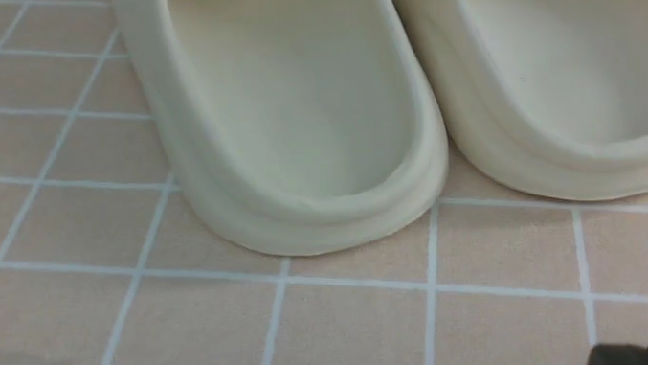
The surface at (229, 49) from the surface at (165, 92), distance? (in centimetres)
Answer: 4.8
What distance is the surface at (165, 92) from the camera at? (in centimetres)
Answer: 30.3
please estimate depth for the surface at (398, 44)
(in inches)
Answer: 11.9
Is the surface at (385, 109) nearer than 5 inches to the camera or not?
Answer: No
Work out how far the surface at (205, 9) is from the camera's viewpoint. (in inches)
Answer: 14.1
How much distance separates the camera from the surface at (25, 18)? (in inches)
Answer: 15.6
